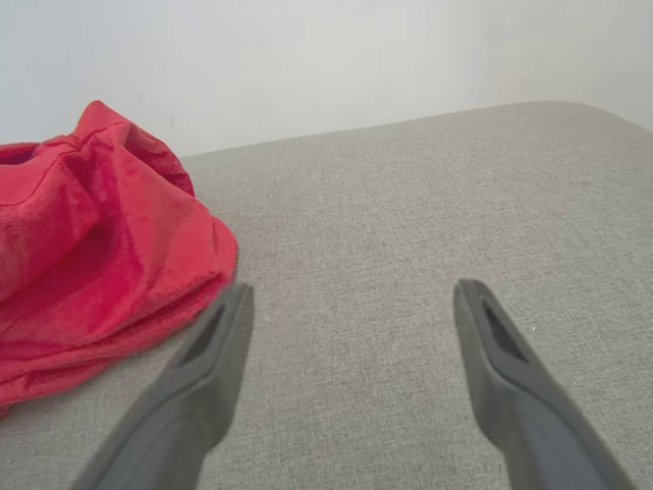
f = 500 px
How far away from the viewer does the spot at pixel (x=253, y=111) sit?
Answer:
The depth is 26.6 inches.
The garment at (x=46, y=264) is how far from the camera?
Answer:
Maybe 9.2 inches.
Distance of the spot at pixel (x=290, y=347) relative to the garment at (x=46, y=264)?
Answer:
Somewhere around 4.6 inches.
